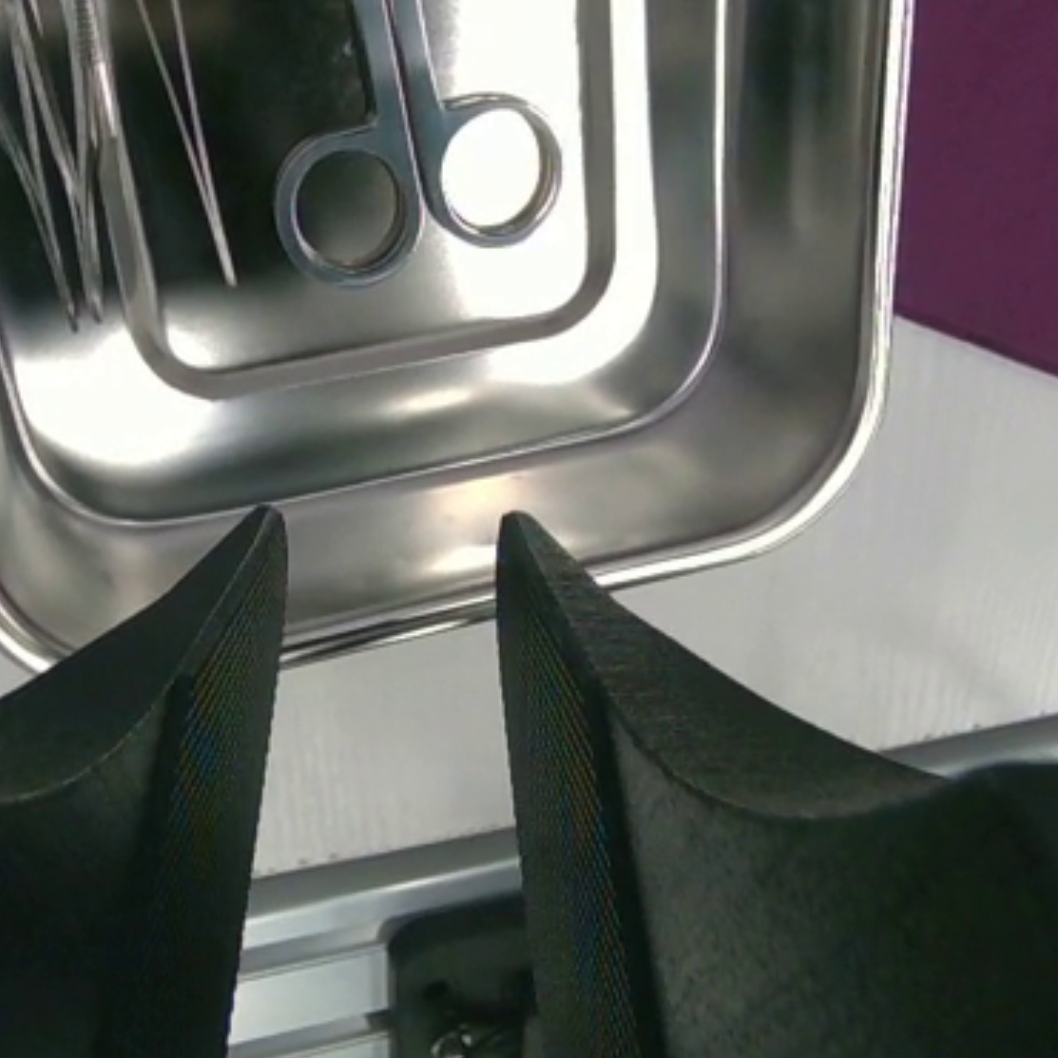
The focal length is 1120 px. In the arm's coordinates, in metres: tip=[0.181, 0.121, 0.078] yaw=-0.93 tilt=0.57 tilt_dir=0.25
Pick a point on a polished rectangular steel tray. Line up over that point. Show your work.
Polished rectangular steel tray: at (794, 132)
Going straight down, the gripper lands at: (304, 381)
Offset right in the picture ≈ 0.087 m
Offset up in the picture ≈ 0.047 m
Picture right, in the arm's axes = (cos(yaw), sin(yaw)) = (cos(-0.93), sin(-0.93)) = (0.598, -0.802)
Picture up, in the arm's axes = (-sin(yaw), cos(yaw)) = (0.802, 0.598)
Move = offset right × picture right + offset up × picture up = 0.087 × (0.598, -0.802) + 0.047 × (0.802, 0.598) = (0.090, -0.042) m
Target = tip + move = (0.181, 0.121) + (0.090, -0.042) = (0.271, 0.079) m
Length of the move = √(0.090² + (-0.042)²) = 0.099 m
Lined up to begin with (within 0.02 m)? 0.099 ≥ 0.02, so no
